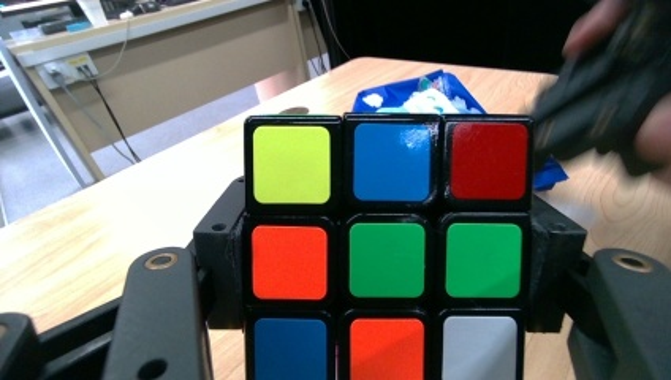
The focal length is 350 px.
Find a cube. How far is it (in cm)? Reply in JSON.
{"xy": [388, 254], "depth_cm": 7.2}
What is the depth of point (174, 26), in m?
1.408
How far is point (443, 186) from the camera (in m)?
0.072
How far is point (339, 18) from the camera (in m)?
1.420
